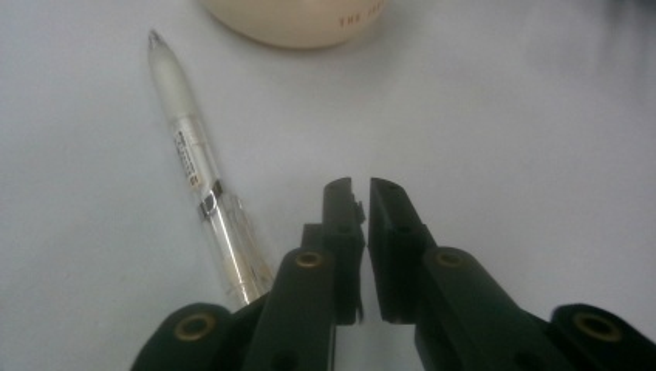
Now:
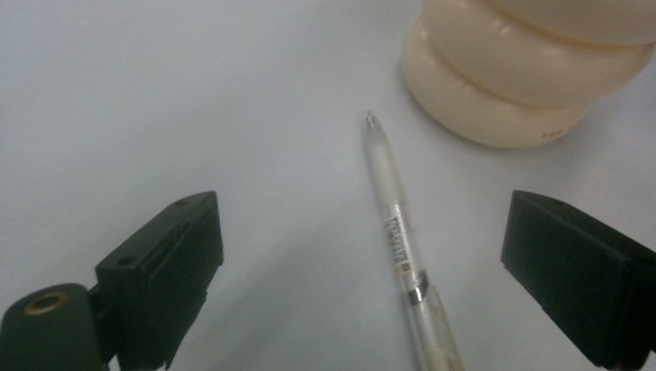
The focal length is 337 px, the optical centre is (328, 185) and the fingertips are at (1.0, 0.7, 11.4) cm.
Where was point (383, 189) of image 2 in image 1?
[168, 105]
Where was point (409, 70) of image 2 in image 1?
out of view
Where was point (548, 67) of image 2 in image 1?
out of view
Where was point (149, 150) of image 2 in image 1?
out of view
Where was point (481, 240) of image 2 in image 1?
[292, 141]
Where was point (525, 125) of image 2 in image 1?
[316, 10]
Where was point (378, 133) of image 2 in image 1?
[162, 50]
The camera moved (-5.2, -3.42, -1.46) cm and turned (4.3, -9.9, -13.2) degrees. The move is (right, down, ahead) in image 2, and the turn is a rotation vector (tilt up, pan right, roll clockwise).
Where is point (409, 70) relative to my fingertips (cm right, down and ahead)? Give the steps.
Match in image 1: out of view, so can't triangulate
Depth by eye ~ 17.5 cm
Right of the camera = (x - centre x) * depth / focal length = (409 - 328) * 17.5 / 337 = 4.2 cm
Down from the camera = (y - centre y) * depth / focal length = (70 - 185) * 17.5 / 337 = -6.0 cm
From the fingertips = (right, down, depth) - fingertips = (4.2, -6.0, 17.5) - (1.0, 0.7, 11.4) = (3.2, -6.7, 6.1) cm
Between the fingers? no
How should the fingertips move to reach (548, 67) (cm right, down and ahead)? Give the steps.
Match in image 1: out of view, so can't triangulate
Depth by eye ~ 12.9 cm
Right of the camera = (x - centre x) * depth / focal length = (548 - 328) * 12.9 / 337 = 8.4 cm
Down from the camera = (y - centre y) * depth / focal length = (67 - 185) * 12.9 / 337 = -4.5 cm
From the fingertips = (right, down, depth) - fingertips = (8.4, -4.5, 12.9) - (1.0, 0.7, 11.4) = (7.4, -5.2, 1.5) cm
Between the fingers? no
